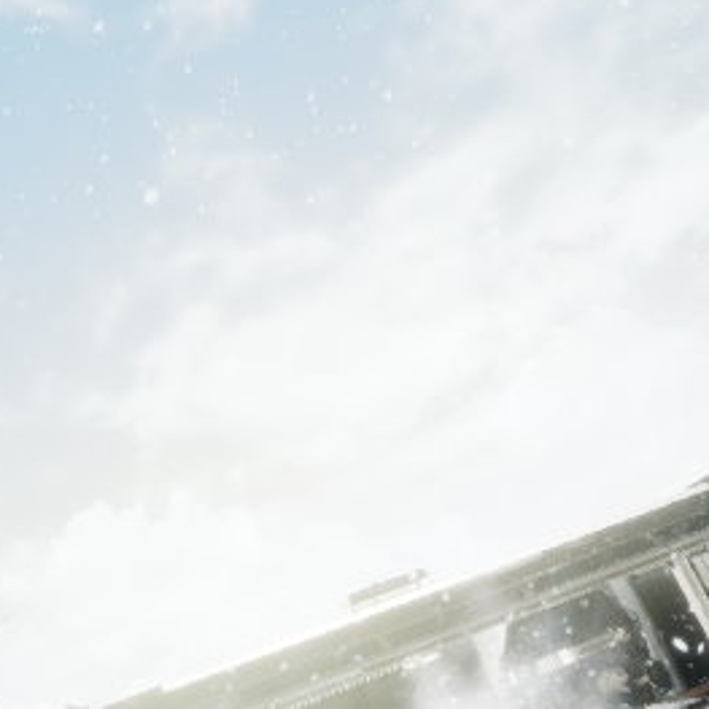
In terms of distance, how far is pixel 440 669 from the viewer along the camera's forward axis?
18067 millimetres

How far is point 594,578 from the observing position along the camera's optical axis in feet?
65.6

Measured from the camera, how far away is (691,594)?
19.7 metres

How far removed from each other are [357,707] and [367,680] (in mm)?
614

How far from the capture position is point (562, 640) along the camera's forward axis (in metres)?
27.0

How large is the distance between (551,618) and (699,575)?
7376 mm

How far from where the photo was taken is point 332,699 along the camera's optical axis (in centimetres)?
1724

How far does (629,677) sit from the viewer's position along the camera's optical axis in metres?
26.2

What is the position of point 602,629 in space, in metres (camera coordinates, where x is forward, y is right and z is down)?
(27.65, 7.95, 9.25)

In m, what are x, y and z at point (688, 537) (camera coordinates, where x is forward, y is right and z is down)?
(20.95, 7.92, 4.68)

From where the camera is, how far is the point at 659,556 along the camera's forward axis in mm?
20410

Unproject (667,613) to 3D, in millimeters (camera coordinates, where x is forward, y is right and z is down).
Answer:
(19434, 6990, 6091)

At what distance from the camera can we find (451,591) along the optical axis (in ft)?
70.5

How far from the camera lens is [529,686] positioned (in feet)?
85.3
